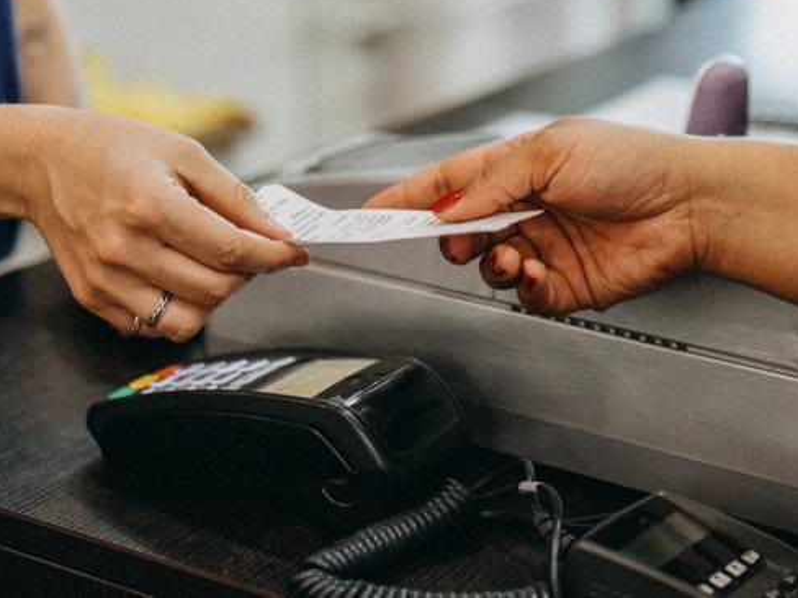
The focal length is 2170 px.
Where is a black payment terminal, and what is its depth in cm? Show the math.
Location: (290, 425)
Edges: (87, 412), (463, 438)
Apparent size = √((463 − 87)² + (438 − 412)²) = 377 px
Real size ≈ 17.3 cm
Depth = focal length × real size ÷ apparent size = 2170 × 17.3 ÷ 377 = 99.6 cm
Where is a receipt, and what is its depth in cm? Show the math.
Location: (368, 221)
Edges: (257, 201), (535, 214)
Apparent size = √((535 − 257)² + (214 − 201)²) = 278 px
Real size ≈ 12.6 cm
Depth = focal length × real size ÷ apparent size = 2170 × 12.6 ÷ 278 = 98.4 cm
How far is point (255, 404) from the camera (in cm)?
99.0
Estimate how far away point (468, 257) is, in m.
1.04
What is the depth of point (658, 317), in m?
0.99
